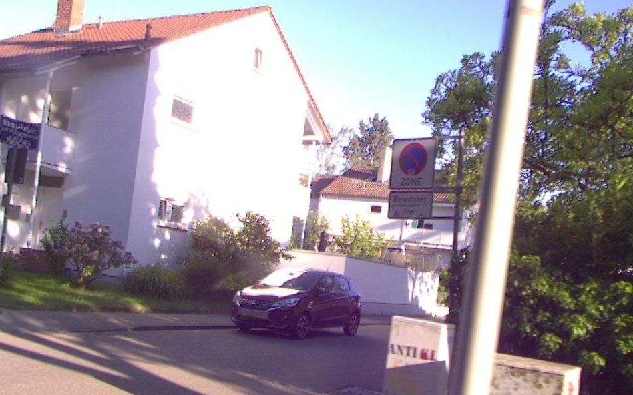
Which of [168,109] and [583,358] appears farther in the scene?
[168,109]

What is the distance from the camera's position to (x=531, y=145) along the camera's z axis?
7.94ft

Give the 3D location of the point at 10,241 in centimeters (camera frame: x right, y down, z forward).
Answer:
(-896, 128, 1962)

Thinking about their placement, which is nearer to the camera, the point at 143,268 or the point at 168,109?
the point at 143,268

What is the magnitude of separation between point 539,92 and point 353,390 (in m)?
7.26

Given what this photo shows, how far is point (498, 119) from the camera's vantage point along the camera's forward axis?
2433mm

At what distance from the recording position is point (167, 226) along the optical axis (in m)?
19.4

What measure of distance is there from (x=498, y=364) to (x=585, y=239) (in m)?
5.09

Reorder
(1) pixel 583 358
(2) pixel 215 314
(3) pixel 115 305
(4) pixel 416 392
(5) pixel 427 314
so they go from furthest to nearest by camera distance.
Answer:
(5) pixel 427 314 > (2) pixel 215 314 > (3) pixel 115 305 > (1) pixel 583 358 > (4) pixel 416 392

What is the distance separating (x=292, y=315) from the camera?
44.7 feet

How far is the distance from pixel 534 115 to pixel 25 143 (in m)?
11.0

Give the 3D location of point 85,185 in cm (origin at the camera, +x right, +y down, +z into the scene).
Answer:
(-658, -30, 1923)

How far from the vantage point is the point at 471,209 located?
879 cm

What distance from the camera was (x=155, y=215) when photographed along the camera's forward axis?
18837mm

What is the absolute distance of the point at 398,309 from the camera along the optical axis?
1037 inches

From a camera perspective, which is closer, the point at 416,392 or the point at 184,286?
the point at 416,392

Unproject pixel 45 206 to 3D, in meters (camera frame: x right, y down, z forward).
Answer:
(-8.14, 0.31, 20.16)

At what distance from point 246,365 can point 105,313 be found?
5.07m

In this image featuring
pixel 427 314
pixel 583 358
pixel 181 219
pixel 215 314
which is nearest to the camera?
pixel 583 358

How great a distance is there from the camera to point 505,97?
2416mm

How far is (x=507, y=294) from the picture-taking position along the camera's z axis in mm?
2356

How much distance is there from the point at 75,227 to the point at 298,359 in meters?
10.6

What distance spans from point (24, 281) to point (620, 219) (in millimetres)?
13967
